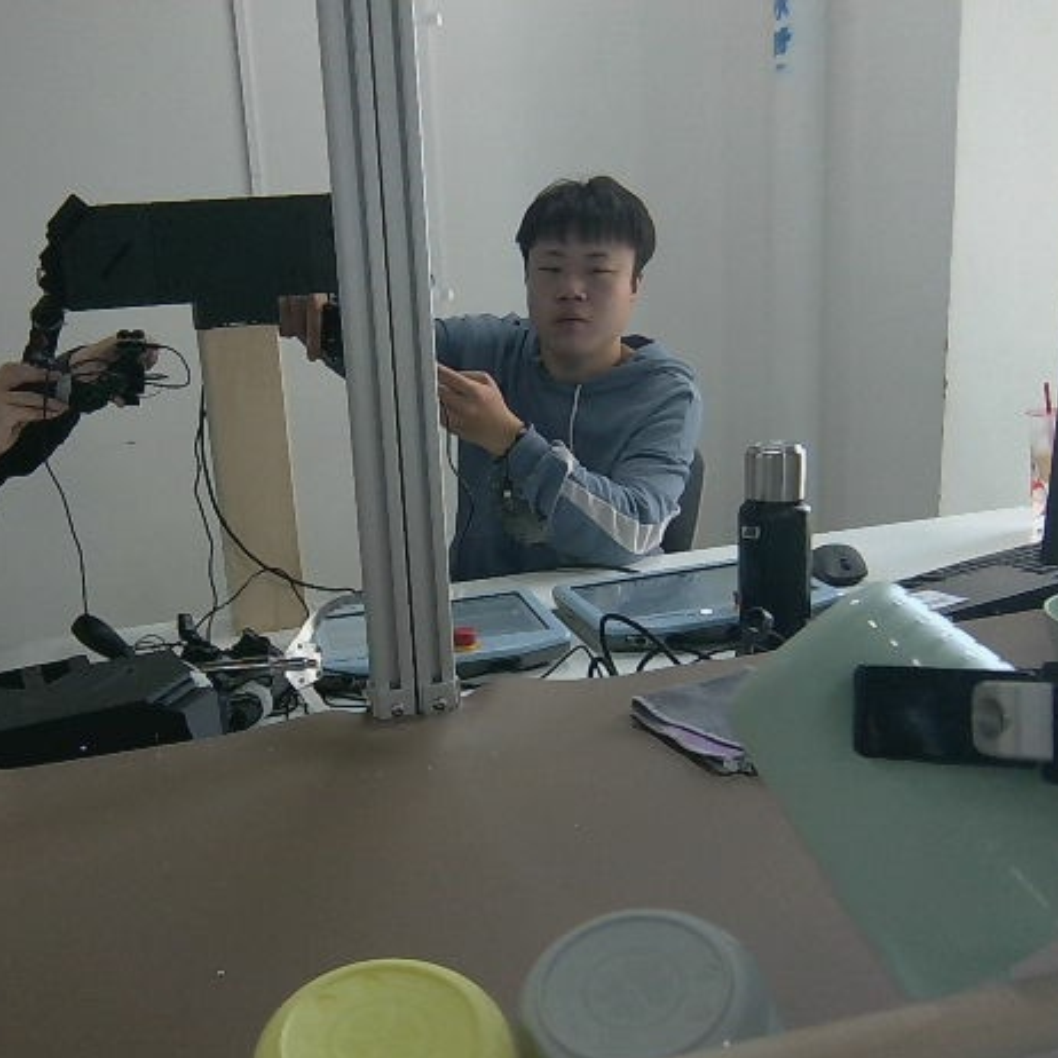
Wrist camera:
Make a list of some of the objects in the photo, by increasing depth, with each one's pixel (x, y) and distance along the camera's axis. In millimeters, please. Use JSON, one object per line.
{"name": "folded gray cloth", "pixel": [692, 717], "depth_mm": 758}
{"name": "black thermos bottle", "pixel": [775, 514], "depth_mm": 1070}
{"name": "black computer mouse", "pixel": [834, 564], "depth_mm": 1435}

